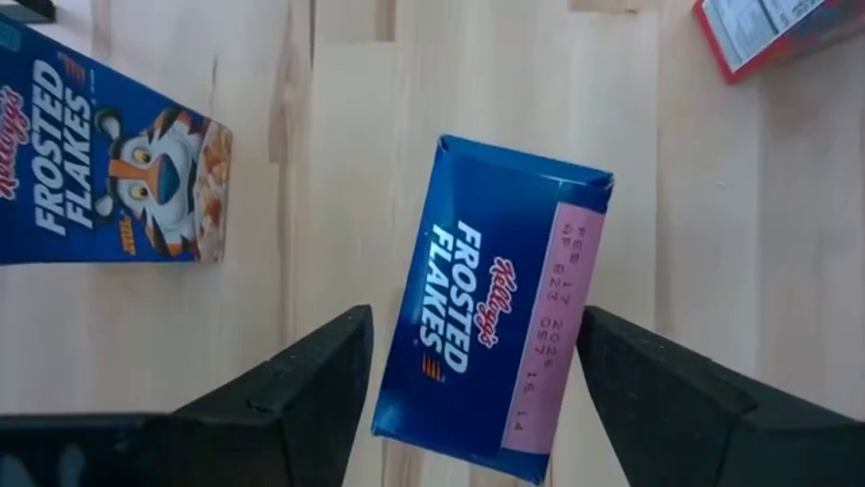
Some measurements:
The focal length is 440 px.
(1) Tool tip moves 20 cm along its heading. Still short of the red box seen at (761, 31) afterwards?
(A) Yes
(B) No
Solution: B
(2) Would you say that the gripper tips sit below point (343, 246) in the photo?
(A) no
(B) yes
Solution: B
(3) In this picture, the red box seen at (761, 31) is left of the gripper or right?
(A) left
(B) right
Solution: B
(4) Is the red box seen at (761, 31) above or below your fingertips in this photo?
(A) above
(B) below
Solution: A
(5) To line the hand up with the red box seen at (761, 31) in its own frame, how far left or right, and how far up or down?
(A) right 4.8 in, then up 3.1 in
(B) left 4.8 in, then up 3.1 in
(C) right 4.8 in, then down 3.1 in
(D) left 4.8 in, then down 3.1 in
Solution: A
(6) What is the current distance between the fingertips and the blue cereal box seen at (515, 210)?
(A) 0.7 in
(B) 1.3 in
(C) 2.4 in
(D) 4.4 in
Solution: B
